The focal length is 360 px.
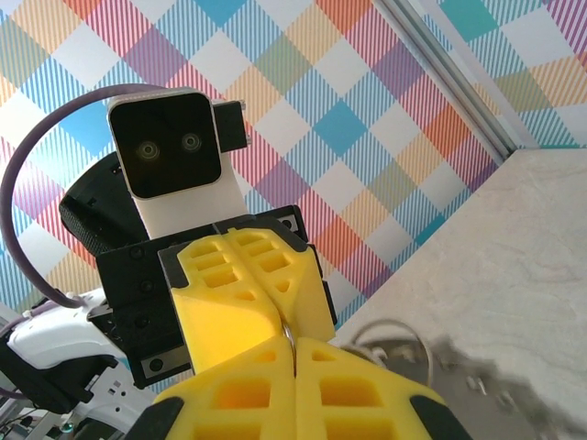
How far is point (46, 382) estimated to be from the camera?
401 millimetres

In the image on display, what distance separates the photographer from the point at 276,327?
0.09 meters

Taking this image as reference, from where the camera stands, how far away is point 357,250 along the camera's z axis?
2.680 feet

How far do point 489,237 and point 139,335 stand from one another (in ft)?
2.08

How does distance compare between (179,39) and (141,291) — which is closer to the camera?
(141,291)

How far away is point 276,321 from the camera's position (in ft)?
0.31

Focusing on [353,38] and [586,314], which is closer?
[586,314]

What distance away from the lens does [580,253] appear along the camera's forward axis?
48.1cm

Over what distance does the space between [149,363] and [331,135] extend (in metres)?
0.66

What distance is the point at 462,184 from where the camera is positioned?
32.79 inches

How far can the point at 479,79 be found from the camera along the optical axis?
0.73 metres

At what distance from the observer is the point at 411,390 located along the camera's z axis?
6.5 cm

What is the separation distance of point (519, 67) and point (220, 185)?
67.6cm

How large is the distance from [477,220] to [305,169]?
0.35 meters

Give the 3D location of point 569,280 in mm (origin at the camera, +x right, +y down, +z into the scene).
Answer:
(365, 77, 465)

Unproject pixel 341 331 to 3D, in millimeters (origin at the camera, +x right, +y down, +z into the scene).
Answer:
(111, 233, 761)

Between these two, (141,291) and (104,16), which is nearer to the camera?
(141,291)
